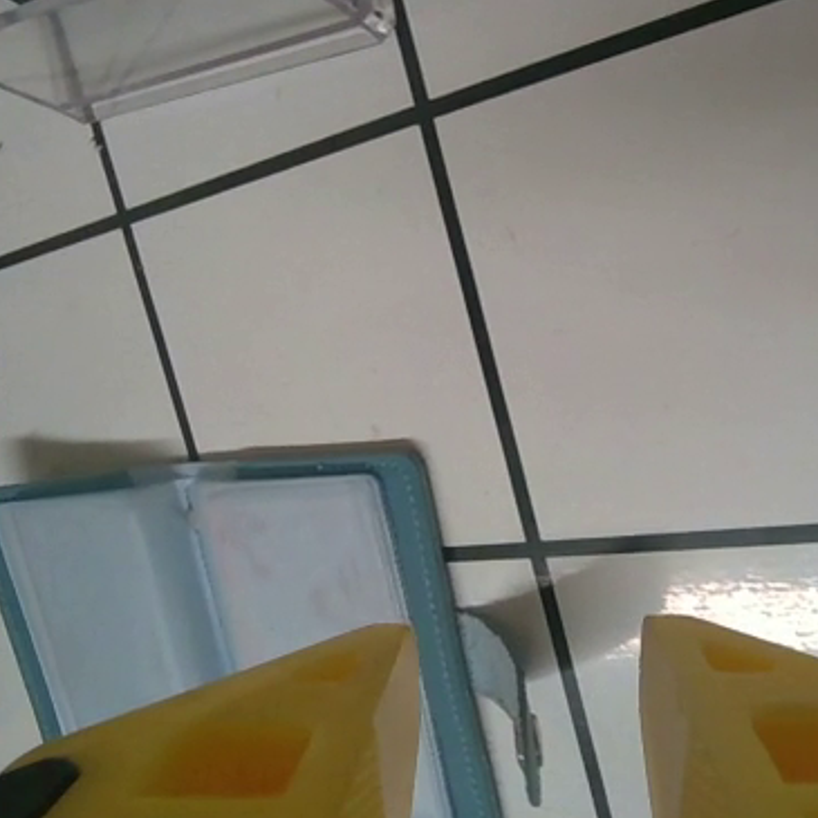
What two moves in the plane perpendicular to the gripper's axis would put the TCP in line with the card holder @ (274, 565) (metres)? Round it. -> left 0.06 m and down 0.08 m
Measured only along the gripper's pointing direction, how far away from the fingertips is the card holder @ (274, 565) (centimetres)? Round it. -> 11 cm
